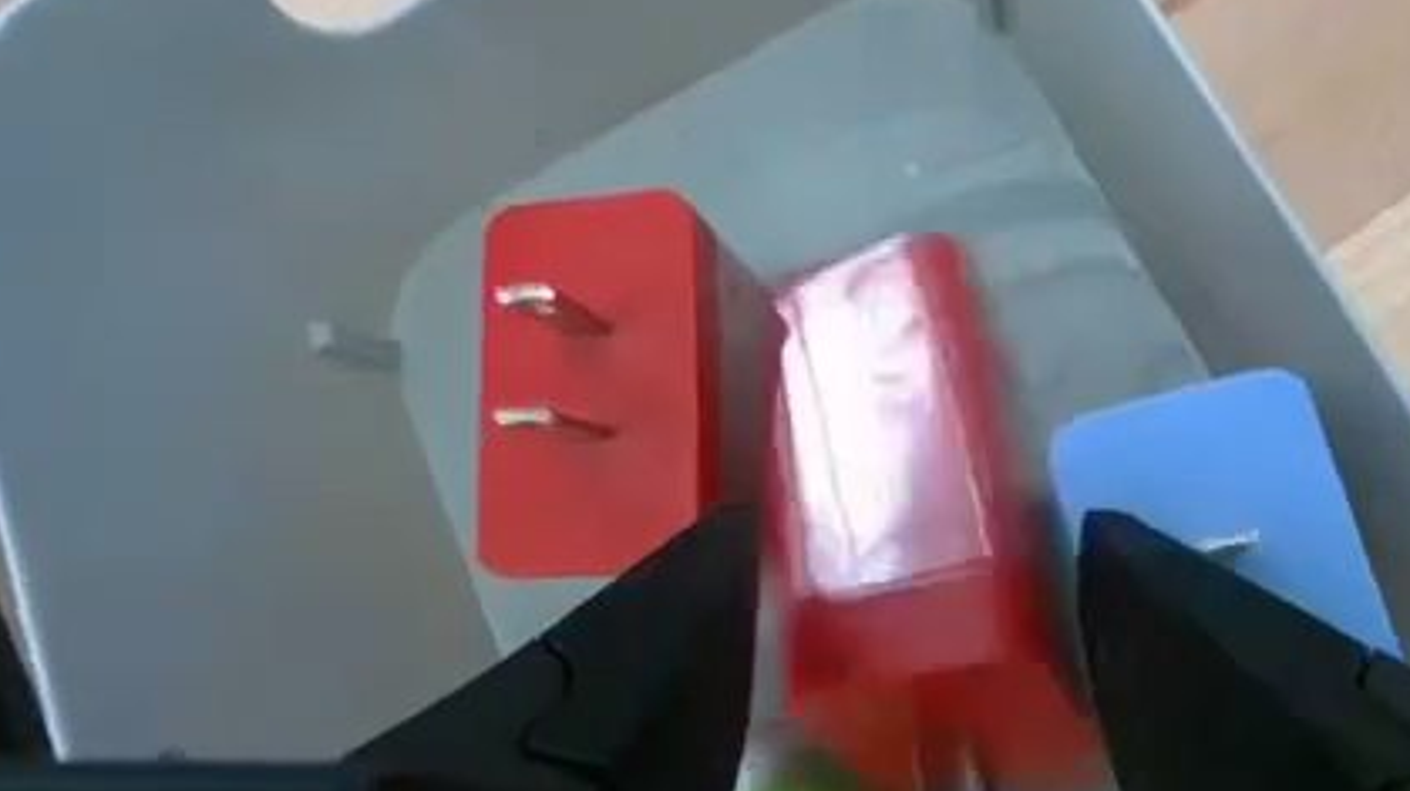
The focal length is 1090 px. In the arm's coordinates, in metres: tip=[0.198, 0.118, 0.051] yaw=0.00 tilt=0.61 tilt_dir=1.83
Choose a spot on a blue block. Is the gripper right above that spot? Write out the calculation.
Blue block: pixel (1203, 459)
Where the gripper would land: (923, 560)
Offset right in the picture: about 0.028 m
Offset up in the picture: about 0.009 m
Picture right, in the arm's axes = (cos(yaw), sin(yaw)) = (cos(0.00), sin(0.00)) = (1.000, 0.000)
Picture up, in the arm's axes = (-sin(yaw), cos(yaw)) = (0.000, 1.000)
Move = offset right * picture right + offset up * picture up = 0.028 * (1.000, 0.000) + 0.009 * (0.000, 1.000) = (0.028, 0.009) m
Target = tip + move = (0.198, 0.118) + (0.028, 0.009) = (0.226, 0.127) m
Length of the move = sqrt(0.028^2 + 0.009^2) = 0.029 m
Lined up (within 0.02 m)? 0.029 >= 0.02, so no
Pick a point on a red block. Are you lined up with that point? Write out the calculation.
Red block: pixel (651, 375)
Where the gripper would land: (923, 560)
Offset right in the picture: about -0.030 m
Offset up in the picture: about 0.021 m
Picture right, in the arm's axes = (cos(yaw), sin(yaw)) = (cos(0.00), sin(0.00)) = (1.000, 0.000)
Picture up, in the arm's axes = (-sin(yaw), cos(yaw)) = (0.000, 1.000)
Move = offset right * picture right + offset up * picture up = -0.030 * (1.000, 0.000) + 0.021 * (0.000, 1.000) = (-0.030, 0.021) m
Target = tip + move = (0.198, 0.118) + (-0.030, 0.021) = (0.168, 0.139) m
Length of the move = sqrt((-0.030)^2 + 0.021^2) = 0.037 m
Lined up (within 0.02 m)? 0.037 >= 0.02, so no
